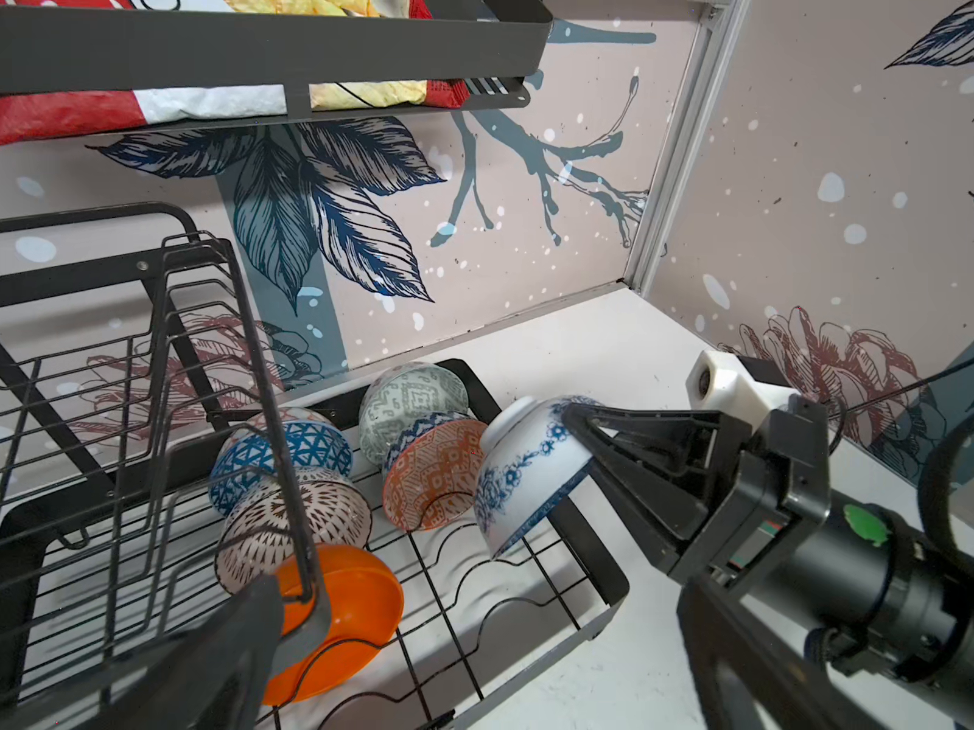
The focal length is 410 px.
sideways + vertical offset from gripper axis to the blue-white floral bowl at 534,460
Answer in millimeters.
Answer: To line the gripper up with the blue-white floral bowl at 534,460 in its own frame, it should move 32 millimeters right and 55 millimeters down.
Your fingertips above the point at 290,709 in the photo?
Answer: Yes.
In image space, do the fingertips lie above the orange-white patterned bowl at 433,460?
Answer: No.
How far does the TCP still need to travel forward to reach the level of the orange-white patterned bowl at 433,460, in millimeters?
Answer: 220 millimeters ahead.
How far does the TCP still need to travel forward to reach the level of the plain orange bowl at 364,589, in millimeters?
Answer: 135 millimeters ahead.
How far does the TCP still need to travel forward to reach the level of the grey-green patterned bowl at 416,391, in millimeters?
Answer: 304 millimeters ahead.
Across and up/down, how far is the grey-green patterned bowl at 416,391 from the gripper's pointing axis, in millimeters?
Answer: To line the gripper up with the grey-green patterned bowl at 416,391 in its own frame, it should move 59 millimeters left and 133 millimeters down.
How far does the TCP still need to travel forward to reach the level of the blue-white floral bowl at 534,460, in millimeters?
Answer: 109 millimeters ahead.
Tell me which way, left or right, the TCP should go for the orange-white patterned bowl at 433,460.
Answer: left
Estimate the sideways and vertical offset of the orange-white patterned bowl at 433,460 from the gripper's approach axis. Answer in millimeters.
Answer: The sideways and vertical offset from the gripper's axis to the orange-white patterned bowl at 433,460 is 35 millimeters left and 147 millimeters down.
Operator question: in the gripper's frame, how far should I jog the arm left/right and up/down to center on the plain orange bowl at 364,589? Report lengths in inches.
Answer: To line the gripper up with the plain orange bowl at 364,589 in its own frame, it should move 3.1 inches left and 7.3 inches down.
